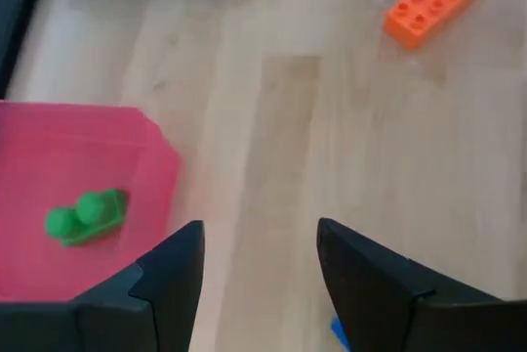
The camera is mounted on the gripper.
> How long is the small green studded brick at <86, 221> please? A rough figure will do. Tell me briefly.
around 7 cm
> Which one is farther, camera-wise: the pink tray at <68, 150> or the orange block at <418, 18>? Answer in a sentence.
That would be the pink tray.
> Tell me the distance between the camera and the small green studded brick at <86, 221>. A rough figure will do. Tell me briefly.
Approximately 26 cm.
